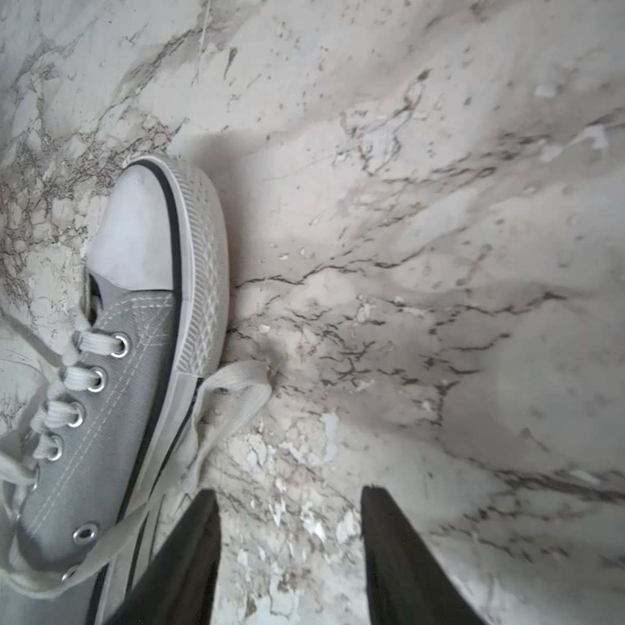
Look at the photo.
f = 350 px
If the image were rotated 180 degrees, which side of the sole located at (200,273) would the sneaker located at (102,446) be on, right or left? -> Right.
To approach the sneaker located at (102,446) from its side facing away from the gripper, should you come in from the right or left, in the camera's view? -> Left.
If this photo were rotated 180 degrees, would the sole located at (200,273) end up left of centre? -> No.
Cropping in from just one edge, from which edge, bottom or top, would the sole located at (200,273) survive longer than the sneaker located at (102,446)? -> Bottom.
